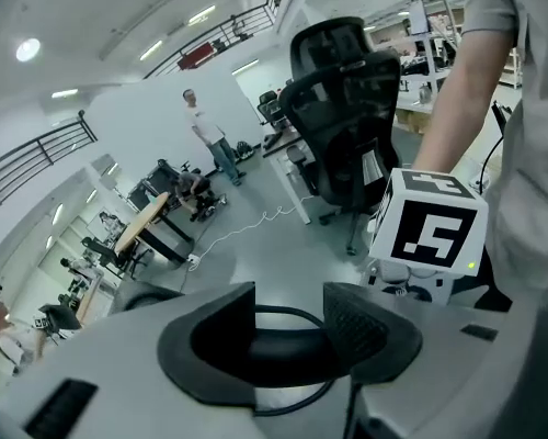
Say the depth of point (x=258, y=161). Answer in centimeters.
330.0 centimeters.
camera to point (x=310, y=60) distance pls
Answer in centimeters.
39.3 centimeters.
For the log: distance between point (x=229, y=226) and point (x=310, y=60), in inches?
77.3 inches.
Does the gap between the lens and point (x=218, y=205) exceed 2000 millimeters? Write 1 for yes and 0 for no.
1
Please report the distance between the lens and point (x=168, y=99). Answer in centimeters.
294.0 centimeters.
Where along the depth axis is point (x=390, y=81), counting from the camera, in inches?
15.6 inches.
